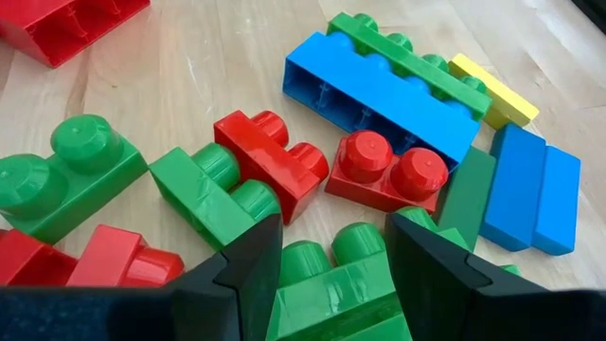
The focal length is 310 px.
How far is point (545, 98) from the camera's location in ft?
0.861

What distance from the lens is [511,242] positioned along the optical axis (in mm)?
180

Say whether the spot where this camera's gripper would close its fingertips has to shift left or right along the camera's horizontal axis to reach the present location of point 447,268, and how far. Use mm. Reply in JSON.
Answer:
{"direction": "right", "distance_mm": 20}

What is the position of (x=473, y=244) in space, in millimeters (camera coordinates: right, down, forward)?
(94, 40, 172)

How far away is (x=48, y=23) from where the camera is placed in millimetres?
195

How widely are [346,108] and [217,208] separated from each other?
0.117 metres

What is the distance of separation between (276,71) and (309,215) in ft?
0.387

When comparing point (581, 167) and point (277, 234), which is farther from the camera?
point (581, 167)

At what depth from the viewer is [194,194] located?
0.149 m

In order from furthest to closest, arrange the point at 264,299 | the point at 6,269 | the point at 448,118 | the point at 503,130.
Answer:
1. the point at 503,130
2. the point at 448,118
3. the point at 6,269
4. the point at 264,299

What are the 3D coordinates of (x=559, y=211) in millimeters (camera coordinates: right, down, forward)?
(157, 24, 190)

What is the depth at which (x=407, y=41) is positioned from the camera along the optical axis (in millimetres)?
229

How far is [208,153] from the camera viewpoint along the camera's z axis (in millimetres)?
164

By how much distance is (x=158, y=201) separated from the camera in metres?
0.175

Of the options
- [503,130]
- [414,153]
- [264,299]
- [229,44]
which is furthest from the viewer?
[229,44]

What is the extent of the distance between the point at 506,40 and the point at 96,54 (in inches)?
14.07

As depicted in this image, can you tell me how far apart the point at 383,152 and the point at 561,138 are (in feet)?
0.579

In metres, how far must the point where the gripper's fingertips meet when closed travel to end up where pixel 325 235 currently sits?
0.071

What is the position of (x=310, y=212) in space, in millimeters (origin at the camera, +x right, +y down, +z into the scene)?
(2, 23, 183)

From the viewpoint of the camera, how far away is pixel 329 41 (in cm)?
21.2

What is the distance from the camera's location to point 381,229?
183 millimetres

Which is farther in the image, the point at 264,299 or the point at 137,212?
the point at 137,212

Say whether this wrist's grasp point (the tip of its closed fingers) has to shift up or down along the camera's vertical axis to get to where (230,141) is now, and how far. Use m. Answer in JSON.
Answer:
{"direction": "up", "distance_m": 0.035}

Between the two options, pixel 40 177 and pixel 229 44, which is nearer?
pixel 40 177

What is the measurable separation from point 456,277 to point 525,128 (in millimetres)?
235

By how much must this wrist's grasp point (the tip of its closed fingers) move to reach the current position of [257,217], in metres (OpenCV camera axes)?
(-0.035, 0.004, 0.046)

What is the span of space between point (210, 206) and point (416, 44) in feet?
0.761
